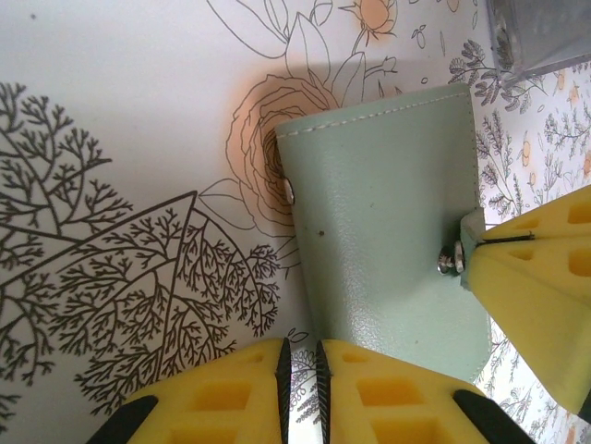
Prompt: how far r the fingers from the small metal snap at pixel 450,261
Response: 5.2 cm away.

